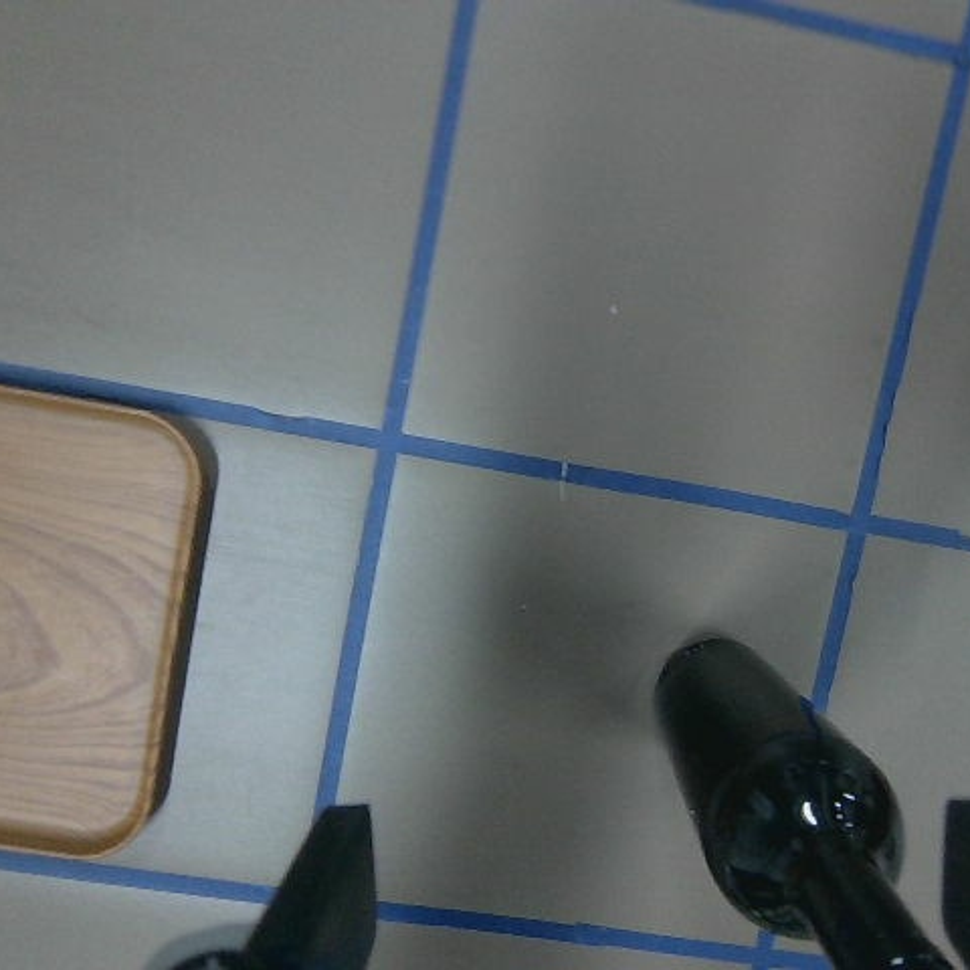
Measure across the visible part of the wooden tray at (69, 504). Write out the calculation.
Real size ≈ 22.5 cm
Edges: (14, 845), (73, 399)
Apparent size = sqrt((73 - 14)^2 + (845 - 399)^2) = 450 px
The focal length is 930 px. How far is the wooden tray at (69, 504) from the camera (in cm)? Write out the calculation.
Depth = focal length * real size / apparent size = 930 * 22.5 / 450 = 46.5 cm
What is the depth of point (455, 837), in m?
0.48
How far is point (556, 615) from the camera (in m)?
0.47
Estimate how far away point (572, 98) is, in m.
0.45
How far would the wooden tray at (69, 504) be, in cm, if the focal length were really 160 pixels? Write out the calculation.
Depth = focal length * real size / apparent size = 160 * 22.5 / 450 = 8.0 cm
